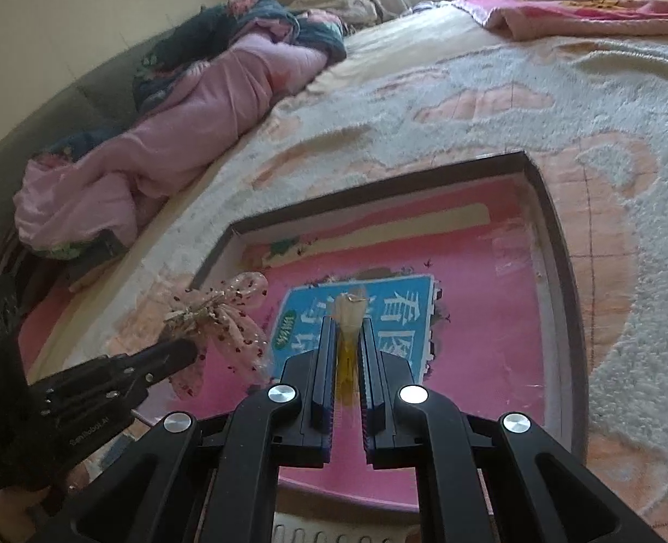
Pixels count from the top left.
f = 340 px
1. Where in the image can you see the blue printed label?
(404, 318)
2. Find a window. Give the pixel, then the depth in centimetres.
The camera can't see the window from here.
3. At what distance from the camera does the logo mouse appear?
I don't see the logo mouse anywhere in the frame.
